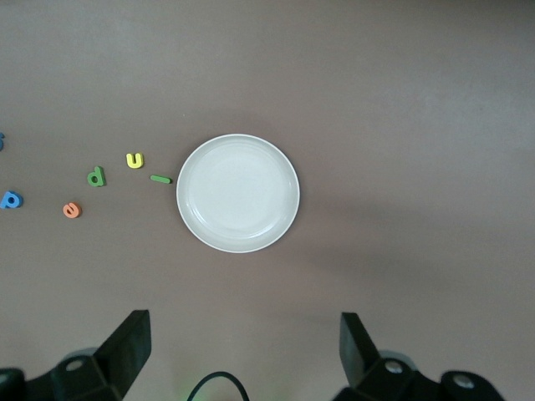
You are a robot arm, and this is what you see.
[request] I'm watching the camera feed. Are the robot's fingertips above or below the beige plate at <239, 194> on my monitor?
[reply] The robot's fingertips appear below the beige plate at <239, 194> in the picture.
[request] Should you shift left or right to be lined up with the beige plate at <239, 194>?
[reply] Left!
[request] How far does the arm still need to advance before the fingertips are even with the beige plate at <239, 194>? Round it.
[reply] The beige plate at <239, 194> is 39 centimeters ahead.
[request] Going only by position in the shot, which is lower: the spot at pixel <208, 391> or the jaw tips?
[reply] In the shot, the spot at pixel <208, 391> appears lower than the jaw tips.
